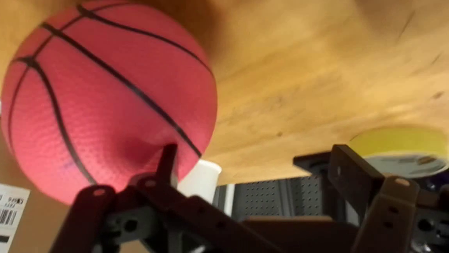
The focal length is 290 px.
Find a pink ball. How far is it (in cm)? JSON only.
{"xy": [110, 89], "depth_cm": 13.2}
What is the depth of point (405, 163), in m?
0.31
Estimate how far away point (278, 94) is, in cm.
24.0
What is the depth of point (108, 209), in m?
0.10
